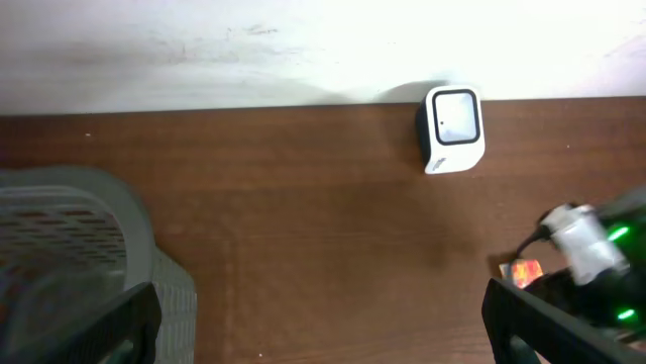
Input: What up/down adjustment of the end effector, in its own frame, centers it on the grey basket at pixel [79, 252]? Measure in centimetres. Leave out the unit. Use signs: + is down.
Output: 17.9
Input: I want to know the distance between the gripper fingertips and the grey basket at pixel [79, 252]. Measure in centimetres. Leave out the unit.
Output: 42.8
